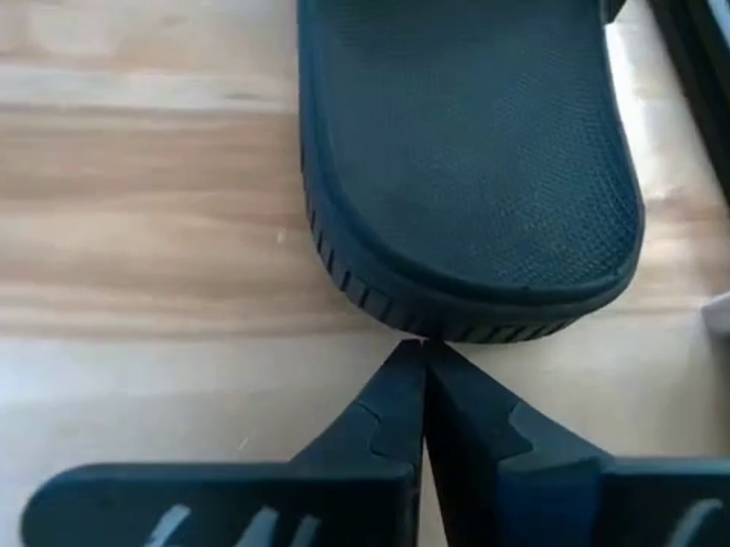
In the depth comparison of the point at (x=276, y=262) and the point at (x=654, y=189), the closer one is the point at (x=276, y=262).
The scene depth at the point at (x=274, y=318) is twelve centimetres.
From the viewpoint of this photo, the point at (x=478, y=436) is six centimetres away.
The camera's distance to the point at (x=472, y=414) comes out to seven centimetres.
The extra depth of the point at (x=514, y=205) over the point at (x=530, y=424) is four centimetres.
